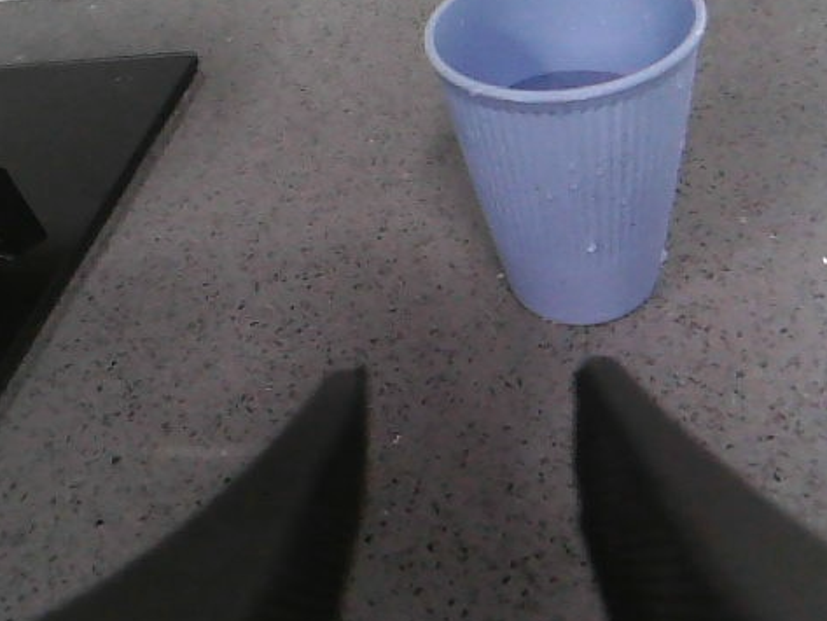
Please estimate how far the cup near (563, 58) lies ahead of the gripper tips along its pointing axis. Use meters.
approx. 0.202 meters
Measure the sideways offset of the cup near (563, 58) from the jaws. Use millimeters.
right: 34 millimeters
